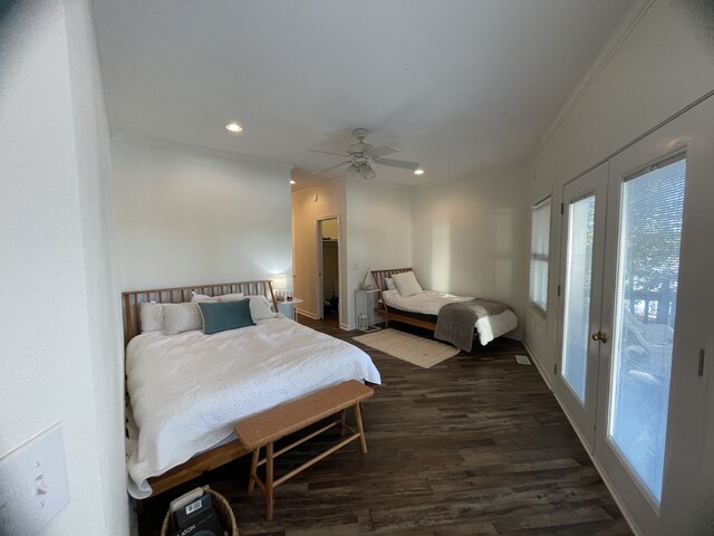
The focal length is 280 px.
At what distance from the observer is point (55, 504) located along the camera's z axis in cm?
42

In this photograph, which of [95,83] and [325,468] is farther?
[325,468]

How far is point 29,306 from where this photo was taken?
0.39 metres

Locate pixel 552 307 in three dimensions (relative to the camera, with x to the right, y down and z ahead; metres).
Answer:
(2.08, 0.42, 2.98)

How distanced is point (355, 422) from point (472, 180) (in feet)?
14.5

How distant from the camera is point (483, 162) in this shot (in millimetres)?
4383

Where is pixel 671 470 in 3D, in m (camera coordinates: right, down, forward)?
(1.40, 0.90, 1.25)

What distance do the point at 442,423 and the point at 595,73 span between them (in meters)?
2.93

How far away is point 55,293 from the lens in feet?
1.39

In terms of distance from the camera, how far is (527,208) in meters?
4.31

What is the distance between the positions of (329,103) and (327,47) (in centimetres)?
68

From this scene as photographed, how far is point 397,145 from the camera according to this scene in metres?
3.55

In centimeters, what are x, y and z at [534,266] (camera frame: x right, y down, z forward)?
(251, -2, 396)

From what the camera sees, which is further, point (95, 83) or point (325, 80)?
point (325, 80)

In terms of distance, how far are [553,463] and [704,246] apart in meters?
1.70

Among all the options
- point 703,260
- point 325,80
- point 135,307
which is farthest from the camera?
point 135,307

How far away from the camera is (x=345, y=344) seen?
2.52 metres

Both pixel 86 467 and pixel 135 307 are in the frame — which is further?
pixel 135 307

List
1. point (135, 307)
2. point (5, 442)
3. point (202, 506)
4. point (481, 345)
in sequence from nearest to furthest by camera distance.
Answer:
point (5, 442), point (202, 506), point (135, 307), point (481, 345)

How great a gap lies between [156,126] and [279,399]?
310 cm

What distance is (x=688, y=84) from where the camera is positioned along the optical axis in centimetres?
122

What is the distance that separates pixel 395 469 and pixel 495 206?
4279mm

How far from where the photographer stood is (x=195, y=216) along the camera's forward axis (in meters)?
3.65
